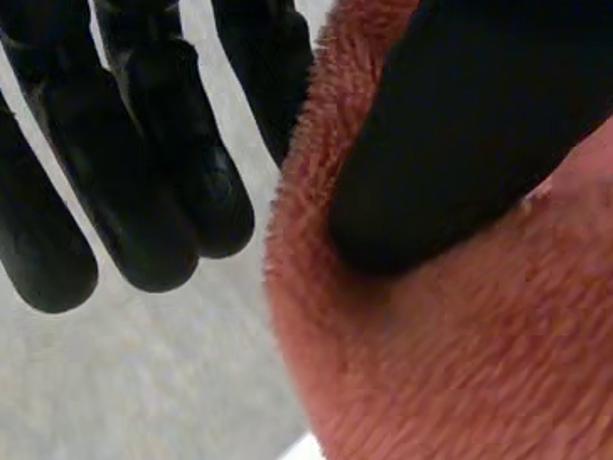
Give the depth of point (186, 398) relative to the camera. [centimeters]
From the lens, point (186, 398) is about 67.1 cm away.
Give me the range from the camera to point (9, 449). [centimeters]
In this image, the depth of point (9, 449) is roughly 59.6 cm.
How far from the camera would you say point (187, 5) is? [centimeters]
The estimated depth of point (187, 5) from the camera is 71.7 cm.
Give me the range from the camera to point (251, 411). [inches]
The depth of point (251, 411) is 27.5 in.
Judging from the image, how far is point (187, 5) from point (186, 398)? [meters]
As the crow flies, point (187, 5) to point (186, 398) is 0.417 m.
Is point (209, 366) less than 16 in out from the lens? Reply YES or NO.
NO
